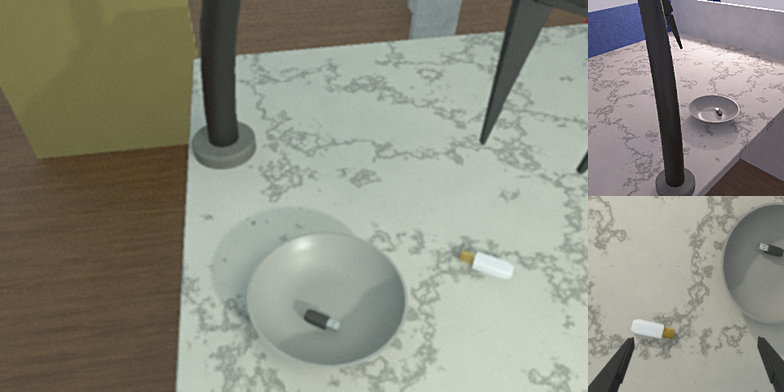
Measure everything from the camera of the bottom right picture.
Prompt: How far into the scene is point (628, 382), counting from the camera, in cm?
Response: roughly 35.8 centimetres

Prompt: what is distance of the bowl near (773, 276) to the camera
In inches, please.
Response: roughly 14.9 inches

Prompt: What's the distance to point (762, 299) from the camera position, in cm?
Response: roughly 37.6 centimetres

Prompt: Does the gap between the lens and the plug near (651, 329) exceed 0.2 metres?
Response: yep

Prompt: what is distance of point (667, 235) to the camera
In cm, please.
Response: roughly 34.5 centimetres

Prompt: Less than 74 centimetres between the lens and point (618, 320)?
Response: yep

